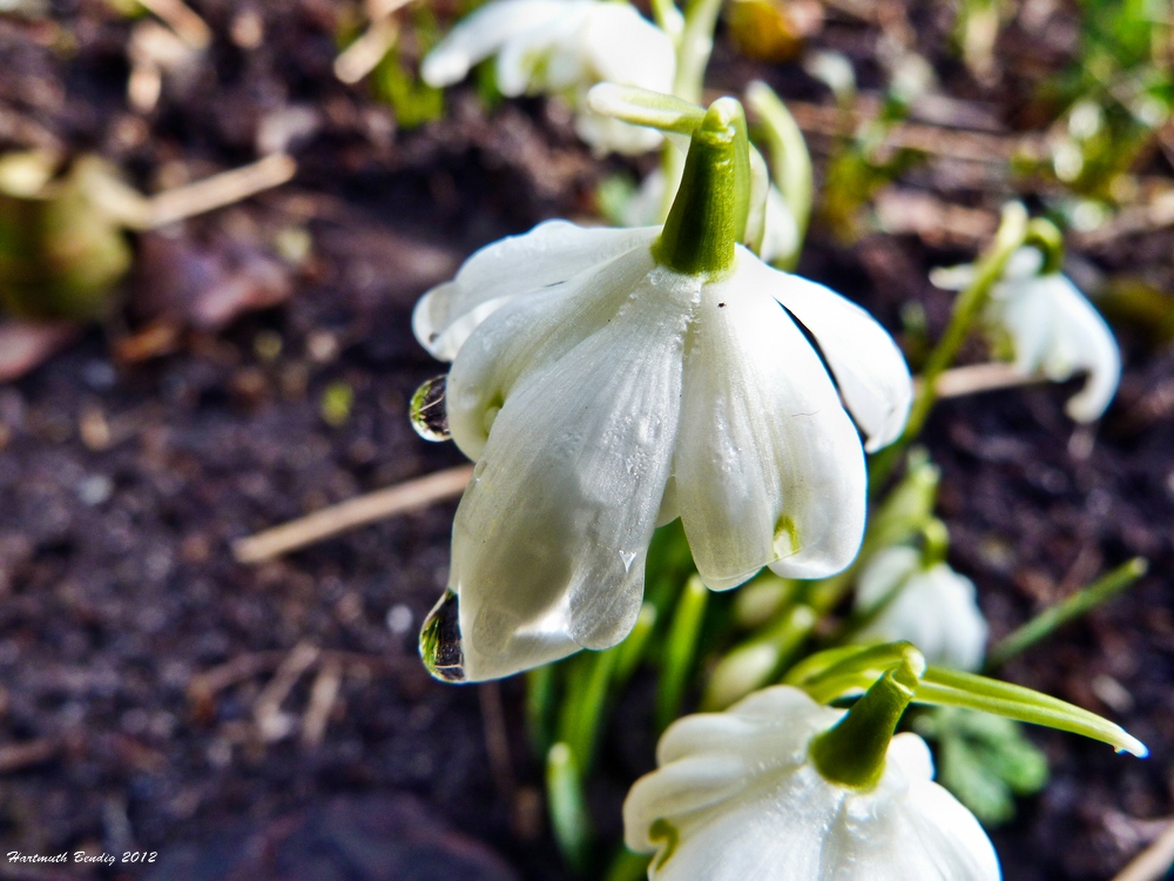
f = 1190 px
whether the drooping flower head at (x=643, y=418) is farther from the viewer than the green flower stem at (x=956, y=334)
No.
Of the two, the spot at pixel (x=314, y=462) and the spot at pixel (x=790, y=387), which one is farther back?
That's the spot at pixel (x=314, y=462).
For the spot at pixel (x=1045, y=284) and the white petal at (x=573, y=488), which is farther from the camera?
Farther: the spot at pixel (x=1045, y=284)
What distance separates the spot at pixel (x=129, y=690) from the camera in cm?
Its depth is about 11.3 cm.
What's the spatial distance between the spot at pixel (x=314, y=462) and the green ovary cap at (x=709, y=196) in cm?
That's roughly 8.5 cm.
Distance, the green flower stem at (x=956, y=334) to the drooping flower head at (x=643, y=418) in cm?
approx 4.9 cm
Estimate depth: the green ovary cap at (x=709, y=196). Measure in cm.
About 5.5 cm from the camera.
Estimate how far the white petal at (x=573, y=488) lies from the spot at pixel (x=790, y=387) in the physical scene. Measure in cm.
Approximately 1.1 cm.
